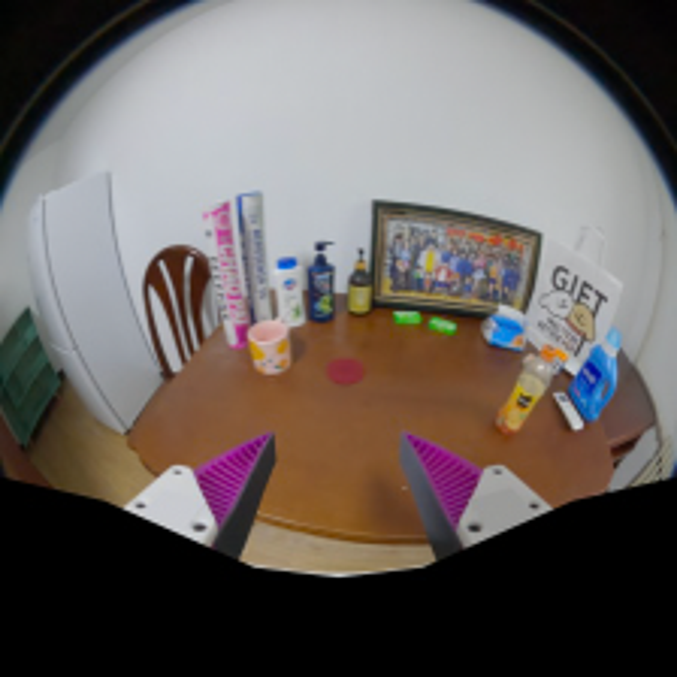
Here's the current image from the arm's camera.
How far apart, point to point, are the dark bottle seen at 321,285 and the round wooden counter seen at 349,439 in millimeters? Reply in plain English. My estimate is 430 mm.
How far apart, point to point, are the wooden chair seen at 176,297 and the point at 457,188 in millimeters? Reply in plain English. My estimate is 1102 mm.
How far apart, point to point, are the white bottle seen at 288,288 and the point at 524,330 in millimeters? Reply in plain English. My estimate is 713 mm.
How far apart, point to point, are the point at 454,234 and the small pale cup seen at 270,349 in millimeters? Reply in plain English. My estimate is 657 mm.
How far apart, point to point, are the point at 288,346 and the orange bottle seen at 527,397 in millimeters? Reply in plain English. My estimate is 530 mm.
How far apart, point to point, are the point at 560,385 and the point at 391,518 in millimeters? Reply in plain English. My estimate is 611 mm.
the depth at the white bottle seen at 288,288 in millimeters? Reply in plain English. Looks like 702 mm.
